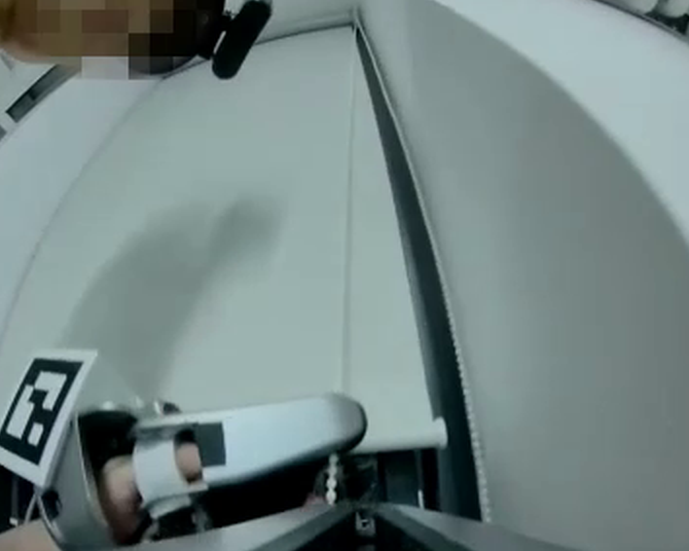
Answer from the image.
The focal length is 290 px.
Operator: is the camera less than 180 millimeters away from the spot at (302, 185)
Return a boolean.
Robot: false
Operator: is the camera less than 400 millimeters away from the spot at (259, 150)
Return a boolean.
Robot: false
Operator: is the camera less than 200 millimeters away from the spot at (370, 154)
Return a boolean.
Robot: false
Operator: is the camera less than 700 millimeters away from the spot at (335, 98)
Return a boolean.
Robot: true
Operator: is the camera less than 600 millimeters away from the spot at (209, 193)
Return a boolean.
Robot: true
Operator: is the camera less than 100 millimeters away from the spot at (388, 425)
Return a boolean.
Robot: false
